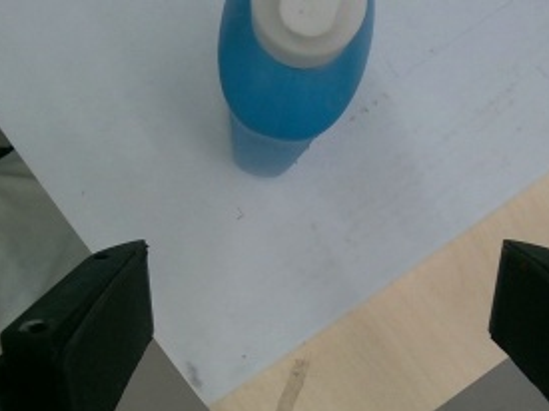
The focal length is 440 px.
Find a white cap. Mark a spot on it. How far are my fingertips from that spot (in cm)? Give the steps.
Where the fingertips would meet: at (314, 264), depth: about 11.2 cm
White cap: at (310, 24), depth: about 11.5 cm
Forward = object depth - fingertip depth = 11.5 - 11.2 = 0.3 cm
Right of the fingertips: about -0.1 cm
Down from the fingertips: about -6.3 cm
Straight-line distance = sqrt(forward^2 + right^2 + down^2) = sqrt(0.3^2 + (-0.1)^2 + (-6.3)^2) = 6.3 cm
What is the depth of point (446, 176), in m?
0.324
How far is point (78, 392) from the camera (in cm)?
6.9
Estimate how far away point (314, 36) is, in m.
0.118
